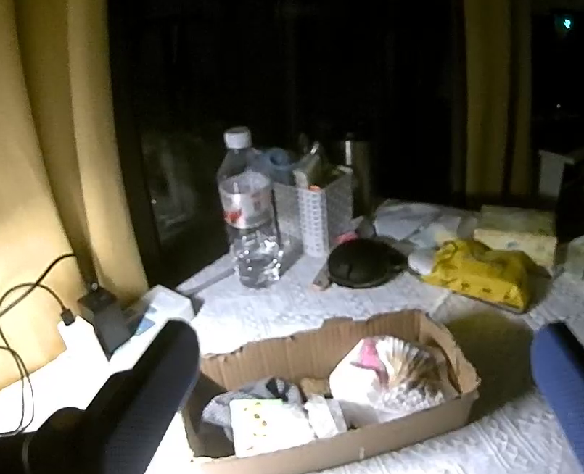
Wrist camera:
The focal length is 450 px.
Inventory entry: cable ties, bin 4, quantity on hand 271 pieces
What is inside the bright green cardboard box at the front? The cardboard box is brown, not green.
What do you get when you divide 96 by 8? Dividing 96 by 8 gives 12.
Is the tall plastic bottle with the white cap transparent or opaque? Transparent
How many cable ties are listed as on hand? There are 271 pieces on hand.
Please compute the straight-line distance between the point at (566, 379) and the white basket near (318, 203). [centimetres] Answer in JSON. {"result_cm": 56.7}
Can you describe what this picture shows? A dimly lit surface by a dark window with curtains holds an open box of assorted items, a plastic bottle, a basket and a yellow packet.
